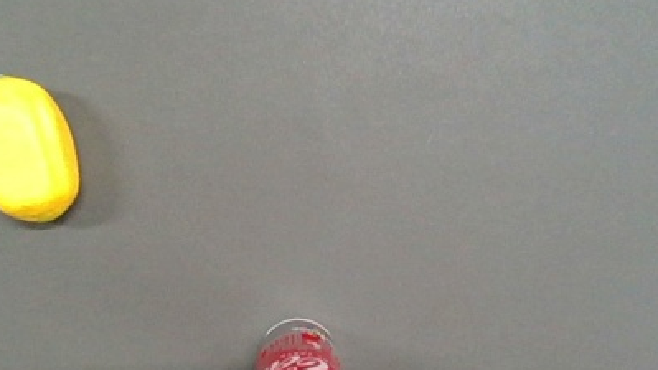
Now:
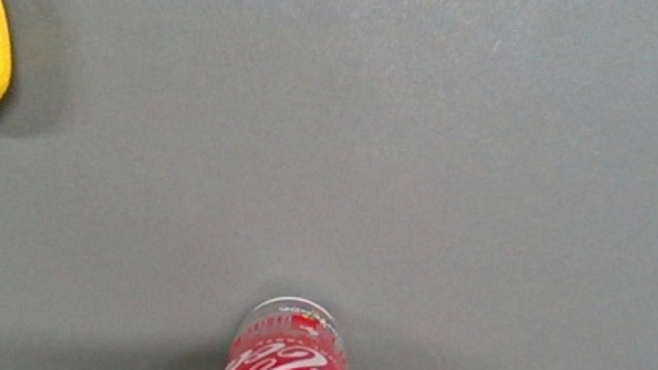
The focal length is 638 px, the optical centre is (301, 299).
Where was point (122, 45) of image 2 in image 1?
[157, 156]
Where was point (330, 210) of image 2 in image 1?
[317, 262]
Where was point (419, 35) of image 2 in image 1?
[371, 132]
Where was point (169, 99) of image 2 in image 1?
[193, 192]
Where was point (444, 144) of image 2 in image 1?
[396, 208]
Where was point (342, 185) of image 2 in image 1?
[324, 243]
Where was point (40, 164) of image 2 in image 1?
[101, 245]
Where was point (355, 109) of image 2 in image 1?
[329, 188]
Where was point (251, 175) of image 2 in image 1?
[257, 241]
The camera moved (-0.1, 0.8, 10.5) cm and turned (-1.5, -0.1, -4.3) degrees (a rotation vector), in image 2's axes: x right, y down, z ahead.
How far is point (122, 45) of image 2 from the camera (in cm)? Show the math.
Same point in image 1: (157, 156)
Lens distortion: small
Without the rotation = (157, 156) rotated by (1.5, 0.1, 4.3) degrees = (169, 128)
Parallax in y = 128 − 45 = 83 px
Pixels from centre = 128 − 299 = -171 px
Depth = (focal length × move down − pixels from centre × move ahead) / parallax = (638 × 0.8 − (-171) × 10.5) / 83 = (510.4 − (-1795.5)) / 83 = 2305.9 / 83 = 27.8 cm
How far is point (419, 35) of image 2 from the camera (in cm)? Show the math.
Same point in image 1: (371, 132)
Lens distortion: small
Without the rotation = (371, 132) rotated by (1.5, 0.1, 4.3) degrees = (386, 120)
Parallax in y = 120 − 35 = 85 px
Pixels from centre = 120 − 299 = -179 px
Depth = (focal length × move down − pixels from centre × move ahead) / parallax = (638 × 0.8 − (-179) × 10.5) / 85 = (510.4 − (-1879.5)) / 85 = 2389.9 / 85 = 28.1 cm
